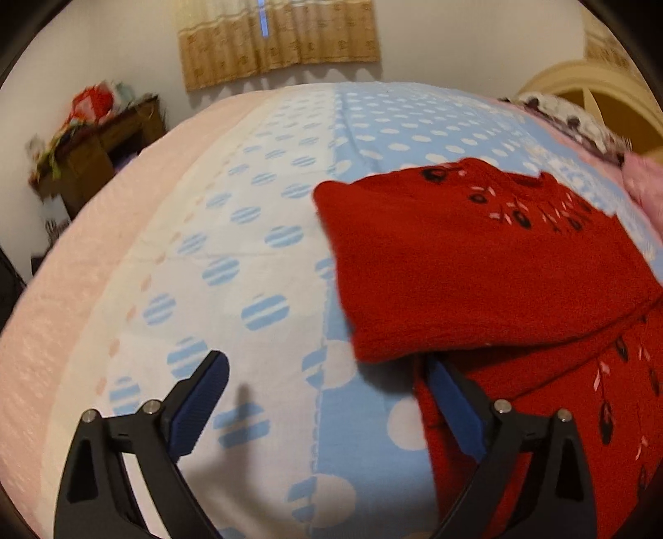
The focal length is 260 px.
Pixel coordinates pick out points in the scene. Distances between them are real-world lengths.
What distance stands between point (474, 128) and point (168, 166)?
0.59 meters

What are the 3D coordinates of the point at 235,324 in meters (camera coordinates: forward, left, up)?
(0.150, 0.056, -0.025)

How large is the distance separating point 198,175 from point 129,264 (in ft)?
0.56

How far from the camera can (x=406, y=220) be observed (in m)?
0.16

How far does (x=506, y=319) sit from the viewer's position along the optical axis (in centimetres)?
10.0

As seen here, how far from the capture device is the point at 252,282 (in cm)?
17.1

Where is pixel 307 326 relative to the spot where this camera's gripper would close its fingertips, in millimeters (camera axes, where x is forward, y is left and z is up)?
(15, 10, 10)

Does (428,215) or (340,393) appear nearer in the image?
(340,393)

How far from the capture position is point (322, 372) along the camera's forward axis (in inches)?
4.95

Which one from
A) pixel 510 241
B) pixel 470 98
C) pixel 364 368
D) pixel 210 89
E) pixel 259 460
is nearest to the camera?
pixel 259 460

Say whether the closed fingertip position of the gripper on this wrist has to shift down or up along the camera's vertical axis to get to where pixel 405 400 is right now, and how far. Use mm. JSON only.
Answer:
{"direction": "down", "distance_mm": 22}

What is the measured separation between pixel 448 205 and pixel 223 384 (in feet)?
0.68

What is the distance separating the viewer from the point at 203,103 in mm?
1550

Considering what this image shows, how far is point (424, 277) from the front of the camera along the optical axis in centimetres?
12.1

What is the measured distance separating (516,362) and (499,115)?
794 millimetres

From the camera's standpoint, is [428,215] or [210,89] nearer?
[428,215]

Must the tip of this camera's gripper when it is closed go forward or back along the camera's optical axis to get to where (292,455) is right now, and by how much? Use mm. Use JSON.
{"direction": "back", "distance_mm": 33}

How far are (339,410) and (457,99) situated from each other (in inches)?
37.36

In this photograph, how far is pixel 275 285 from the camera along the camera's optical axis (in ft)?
0.55

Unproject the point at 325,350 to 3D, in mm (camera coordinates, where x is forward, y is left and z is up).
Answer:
(134, -1, -36)

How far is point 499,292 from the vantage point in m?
0.11

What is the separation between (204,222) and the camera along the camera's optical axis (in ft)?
0.75

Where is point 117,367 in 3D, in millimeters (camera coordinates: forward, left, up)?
(127, 145, -59)

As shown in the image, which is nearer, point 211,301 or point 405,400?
point 405,400

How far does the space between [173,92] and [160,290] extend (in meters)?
2.34

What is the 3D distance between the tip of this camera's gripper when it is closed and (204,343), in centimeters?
7.4

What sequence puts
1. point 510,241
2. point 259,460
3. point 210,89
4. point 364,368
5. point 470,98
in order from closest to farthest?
point 259,460, point 364,368, point 510,241, point 470,98, point 210,89
